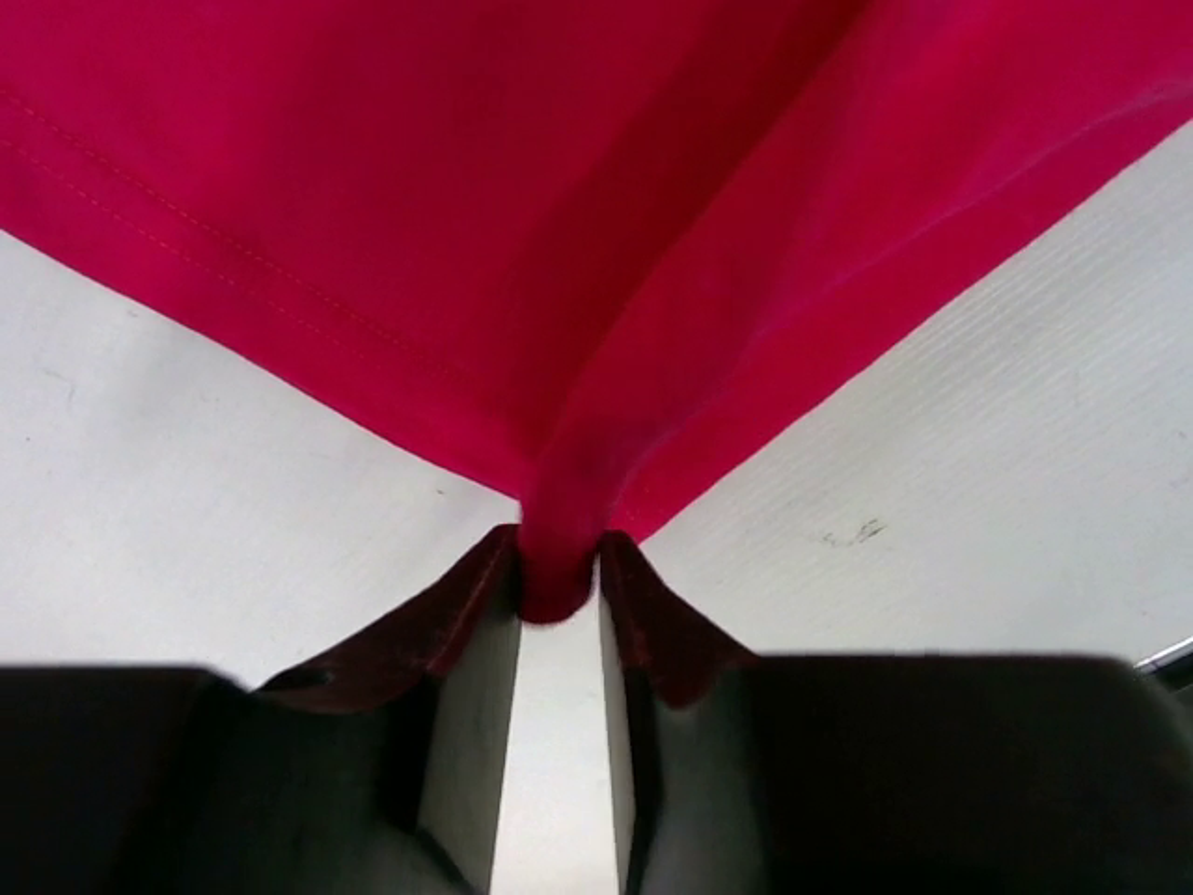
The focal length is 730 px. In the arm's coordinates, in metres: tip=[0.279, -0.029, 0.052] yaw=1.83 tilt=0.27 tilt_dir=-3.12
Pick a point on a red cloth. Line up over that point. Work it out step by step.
Red cloth: at (573, 247)
Spot straight below the gripper: (560, 529)
Offset right in the image ~ 0.005 m
Offset up in the image ~ 0.050 m
Image right, in the arm's axes = (cos(yaw), sin(yaw)) = (cos(1.83), sin(1.83)) = (-0.256, 0.967)
Image up, in the arm's axes = (-sin(yaw), cos(yaw)) = (-0.967, -0.256)
Move = offset right * image right + offset up * image up = 0.005 * (-0.256, 0.967) + 0.050 * (-0.967, -0.256) = (-0.050, -0.008) m
Goal = tip + move = (0.279, -0.029) + (-0.050, -0.008) = (0.229, -0.037) m
Length of the move = sqrt((-0.050)**2 + (-0.008)**2) = 0.051 m
Lined up already (within 0.02 m)? 0.051 >= 0.02, so no
